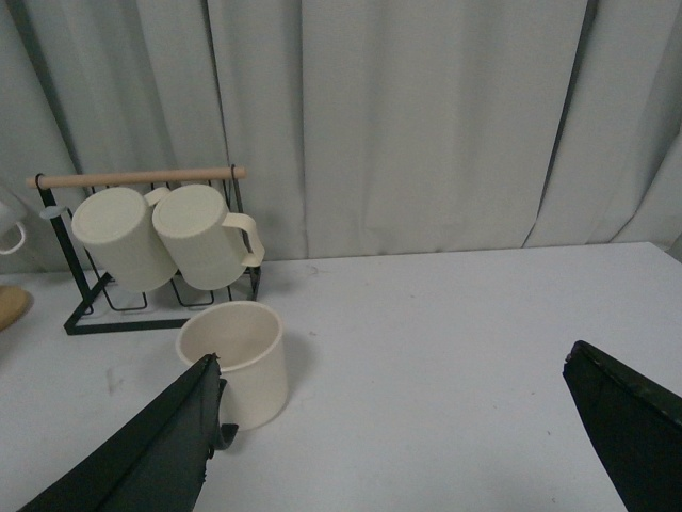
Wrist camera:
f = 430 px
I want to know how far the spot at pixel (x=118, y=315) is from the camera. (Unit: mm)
approximately 538mm
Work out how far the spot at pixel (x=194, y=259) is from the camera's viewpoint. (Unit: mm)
approximately 445mm
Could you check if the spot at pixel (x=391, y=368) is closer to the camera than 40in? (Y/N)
Y
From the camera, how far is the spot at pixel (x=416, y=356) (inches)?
approximately 18.5in
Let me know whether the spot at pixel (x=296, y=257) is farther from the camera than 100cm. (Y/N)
N
